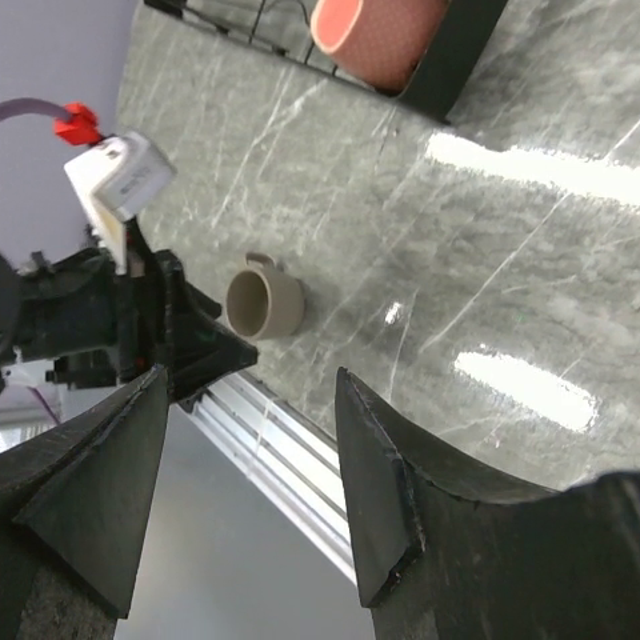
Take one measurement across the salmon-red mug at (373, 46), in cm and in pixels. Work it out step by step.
True size ≈ 6.8 cm
Edges: (318, 46), (427, 46)
Apparent size = 427 − 318 = 109 px
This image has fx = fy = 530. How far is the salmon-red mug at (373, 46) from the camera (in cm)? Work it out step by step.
Depth = focal length × true size ÷ apparent size = 530 × 6.8 ÷ 109 = 33.1 cm
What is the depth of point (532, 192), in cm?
33.7
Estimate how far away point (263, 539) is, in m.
0.52
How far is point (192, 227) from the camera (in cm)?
62.4
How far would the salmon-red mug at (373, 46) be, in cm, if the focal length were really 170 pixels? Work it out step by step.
Depth = focal length × true size ÷ apparent size = 170 × 6.8 ÷ 109 = 10.6 cm
